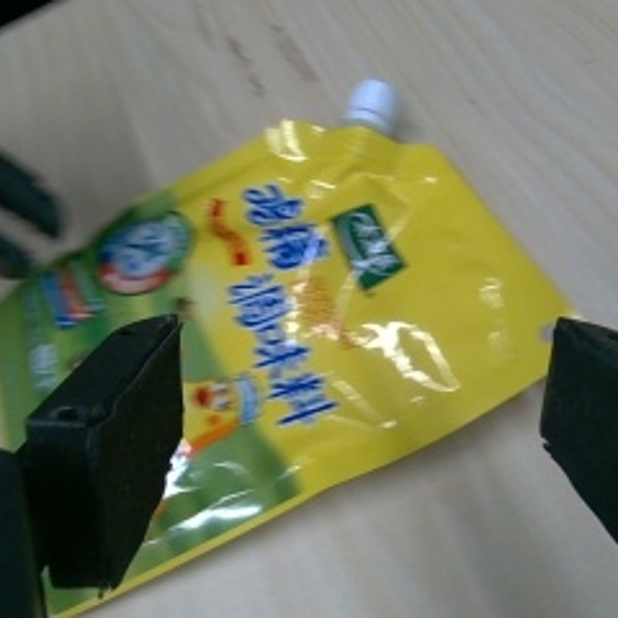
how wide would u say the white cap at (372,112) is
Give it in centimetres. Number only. 2.1
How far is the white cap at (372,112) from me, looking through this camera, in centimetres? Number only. 23.0
